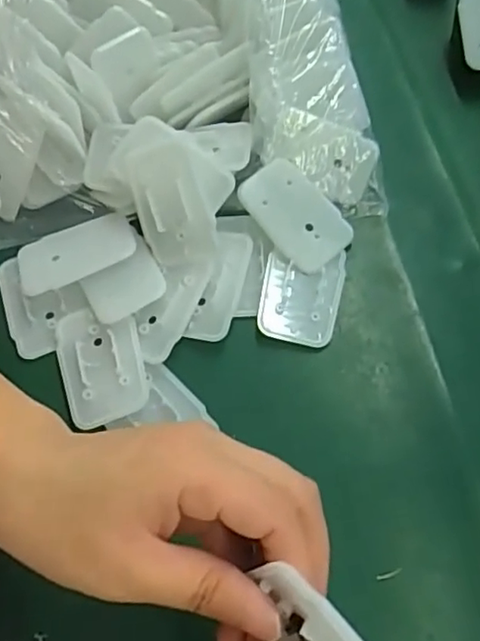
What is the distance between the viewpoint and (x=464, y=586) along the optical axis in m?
0.276

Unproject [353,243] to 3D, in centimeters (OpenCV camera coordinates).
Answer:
(6.8, -4.6, 35.3)

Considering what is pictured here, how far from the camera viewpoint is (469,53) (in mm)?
392

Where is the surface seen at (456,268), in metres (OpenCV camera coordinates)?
(0.127, -0.031, 0.346)

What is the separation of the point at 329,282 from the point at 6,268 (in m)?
0.196

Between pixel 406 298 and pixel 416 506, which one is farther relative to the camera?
pixel 406 298

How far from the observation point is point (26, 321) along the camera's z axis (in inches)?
13.52

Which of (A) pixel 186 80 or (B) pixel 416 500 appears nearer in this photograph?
(B) pixel 416 500

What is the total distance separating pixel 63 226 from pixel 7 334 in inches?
2.93

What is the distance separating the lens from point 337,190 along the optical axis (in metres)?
0.359

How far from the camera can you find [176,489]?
20.1 cm

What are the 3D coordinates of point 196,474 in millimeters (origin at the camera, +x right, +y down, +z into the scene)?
(-14, 51, 202)

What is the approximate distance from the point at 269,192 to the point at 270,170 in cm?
1.4

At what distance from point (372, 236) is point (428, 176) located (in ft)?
0.203

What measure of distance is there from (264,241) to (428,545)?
0.598 ft

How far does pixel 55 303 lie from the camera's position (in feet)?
1.132

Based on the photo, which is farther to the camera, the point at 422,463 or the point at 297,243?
the point at 297,243

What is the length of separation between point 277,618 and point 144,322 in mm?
174

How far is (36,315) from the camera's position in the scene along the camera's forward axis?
34.4cm

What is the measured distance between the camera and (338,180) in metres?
0.360

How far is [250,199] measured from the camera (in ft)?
1.145
